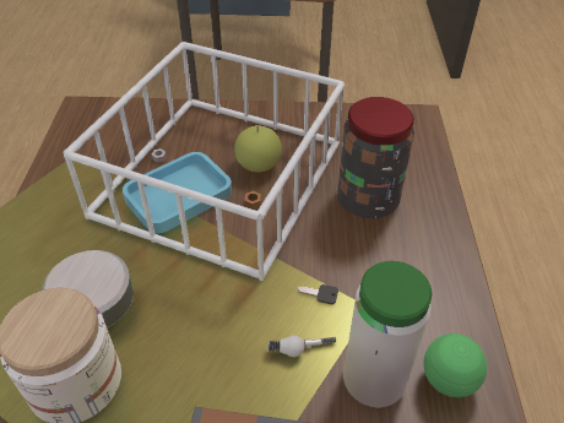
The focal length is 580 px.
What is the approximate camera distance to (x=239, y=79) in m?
1.961

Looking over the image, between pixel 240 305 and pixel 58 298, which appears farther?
pixel 240 305

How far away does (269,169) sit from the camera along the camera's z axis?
2.435 ft

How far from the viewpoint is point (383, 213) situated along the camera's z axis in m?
0.690

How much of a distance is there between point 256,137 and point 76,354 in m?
0.348

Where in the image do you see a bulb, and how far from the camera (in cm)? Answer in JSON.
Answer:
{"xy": [288, 346], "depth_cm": 56.1}

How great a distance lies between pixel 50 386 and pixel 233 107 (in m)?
0.492

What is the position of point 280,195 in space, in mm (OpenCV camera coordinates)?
(-2, -17, 604)

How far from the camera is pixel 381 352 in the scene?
1.524 ft

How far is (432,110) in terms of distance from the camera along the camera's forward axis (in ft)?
2.786

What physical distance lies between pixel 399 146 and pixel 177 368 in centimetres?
32.0

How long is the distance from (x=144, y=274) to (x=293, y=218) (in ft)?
0.591

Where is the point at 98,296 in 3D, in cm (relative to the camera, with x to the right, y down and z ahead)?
(-18.0, 8.3, 58.0)

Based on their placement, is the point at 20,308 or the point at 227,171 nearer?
the point at 20,308

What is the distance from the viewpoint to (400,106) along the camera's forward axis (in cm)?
64.0

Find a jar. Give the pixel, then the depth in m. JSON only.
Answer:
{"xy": [385, 332], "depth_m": 0.444}

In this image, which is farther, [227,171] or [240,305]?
[227,171]

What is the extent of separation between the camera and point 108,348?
511 mm

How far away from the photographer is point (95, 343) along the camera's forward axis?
488mm
